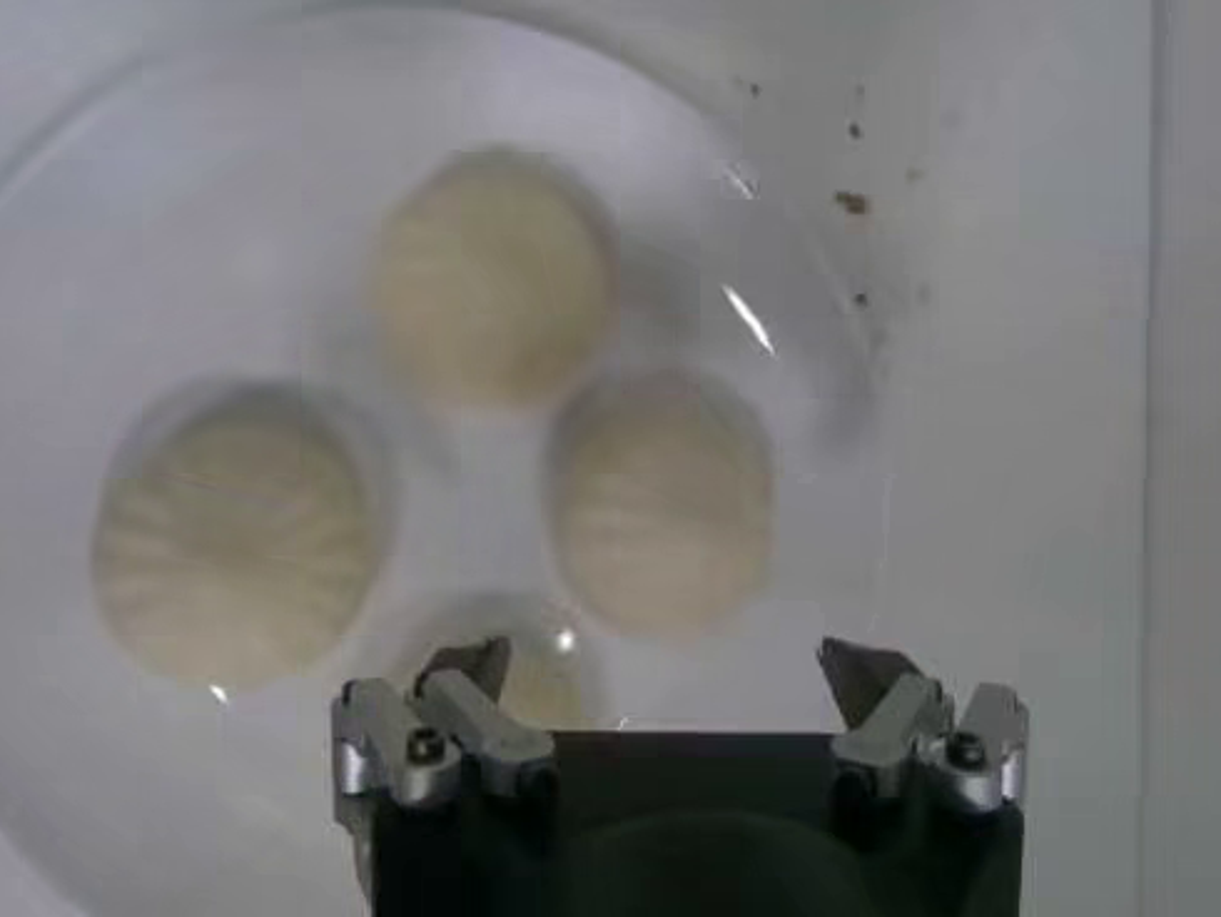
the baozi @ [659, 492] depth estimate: 297 mm
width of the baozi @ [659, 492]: 85 mm
